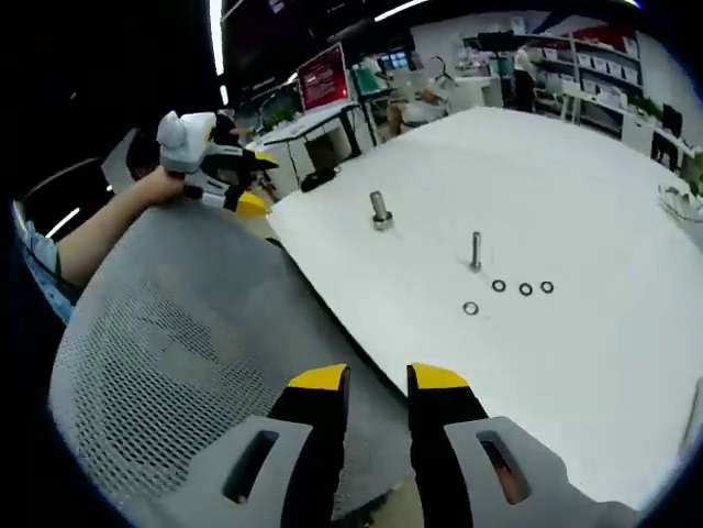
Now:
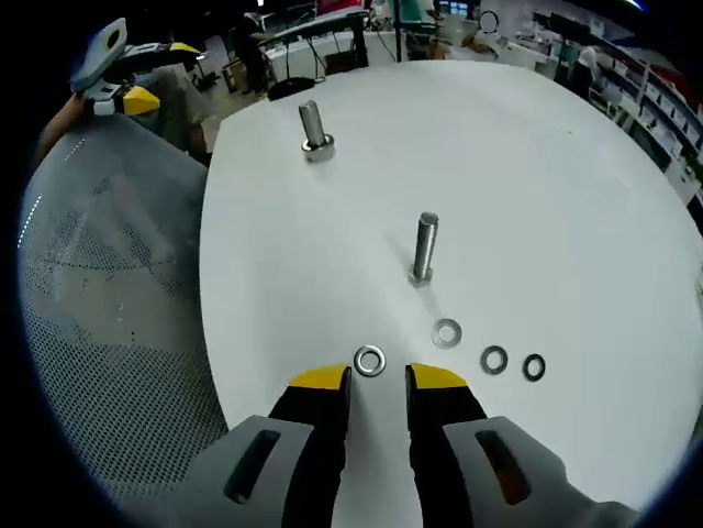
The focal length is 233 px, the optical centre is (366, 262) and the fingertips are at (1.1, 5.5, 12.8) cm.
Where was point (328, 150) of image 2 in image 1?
[390, 220]
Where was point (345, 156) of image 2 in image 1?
[401, 222]
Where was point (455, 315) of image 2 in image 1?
[499, 277]
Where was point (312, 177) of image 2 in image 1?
[386, 238]
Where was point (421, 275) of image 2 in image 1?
[476, 266]
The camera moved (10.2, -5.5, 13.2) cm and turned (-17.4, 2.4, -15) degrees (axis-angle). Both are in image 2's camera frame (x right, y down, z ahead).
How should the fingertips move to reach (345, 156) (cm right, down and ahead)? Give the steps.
Match in image 1: (401, 222)
Lens distortion: small
With the camera's turn undone = (401, 222) rotated by (17.4, -2.4, 15) degrees = (414, 155)
Shift in x = 414 - 345 = 69 px
Pixels from centre = 414 - 366 = 48 px
Depth = (focal length × move right - pixels from centre × move ahead) / shift = (233 × 10.2 - 48 × 13.2) / 69 = (2376.6 - 633.6) / 69 = 1743 / 69 = 25.3 cm
Right of the camera ≈ -2.5 cm
Down from the camera ≈ -12.5 cm
Offset = (right, down, depth) - fingertips = (-2.5, -12.5, 25.3) - (1.1, 5.5, 12.8) = (-3.6, -18.0, 12.5) cm
Between the fingers? no
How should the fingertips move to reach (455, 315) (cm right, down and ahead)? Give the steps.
Match in image 1: (499, 277)
Lens distortion: too large to triangulate
Estimated depth ≈ 14.7 cm
Right of the camera ≈ 6.0 cm
Down from the camera ≈ 3.6 cm
Offset = (right, down, depth) - fingertips = (6.0, 3.6, 14.7) - (1.1, 5.5, 12.8) = (4.9, -1.9, 1.9) cm
Between the fingers? no
